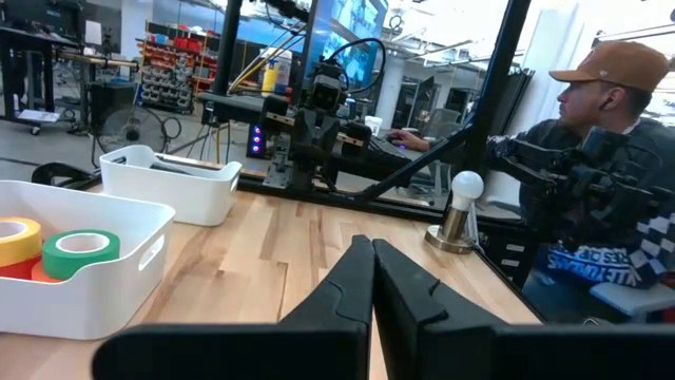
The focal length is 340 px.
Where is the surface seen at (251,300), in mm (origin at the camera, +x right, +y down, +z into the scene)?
(-99, 118, 377)

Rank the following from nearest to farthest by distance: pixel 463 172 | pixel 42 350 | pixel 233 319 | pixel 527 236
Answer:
1. pixel 42 350
2. pixel 233 319
3. pixel 463 172
4. pixel 527 236

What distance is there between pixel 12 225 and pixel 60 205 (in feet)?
0.205

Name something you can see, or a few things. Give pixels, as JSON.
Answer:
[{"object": "cap", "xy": [622, 65]}]

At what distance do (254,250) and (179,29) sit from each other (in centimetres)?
415.2

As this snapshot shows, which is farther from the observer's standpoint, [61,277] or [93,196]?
[93,196]

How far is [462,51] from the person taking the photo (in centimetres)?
368.3

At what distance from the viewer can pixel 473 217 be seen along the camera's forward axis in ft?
2.112

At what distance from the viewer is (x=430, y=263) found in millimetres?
552

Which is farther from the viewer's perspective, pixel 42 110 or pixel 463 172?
pixel 42 110

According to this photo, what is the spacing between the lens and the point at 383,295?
0.278ft

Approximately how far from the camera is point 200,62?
12.240 ft

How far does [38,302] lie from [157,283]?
0.106 m

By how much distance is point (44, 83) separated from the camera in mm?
3195

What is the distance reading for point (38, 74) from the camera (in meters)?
3.149

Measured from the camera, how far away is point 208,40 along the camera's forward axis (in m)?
3.729

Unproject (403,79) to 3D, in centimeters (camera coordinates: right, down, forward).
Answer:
(70.5, -127.3, 382.6)

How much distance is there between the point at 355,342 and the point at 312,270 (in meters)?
0.433
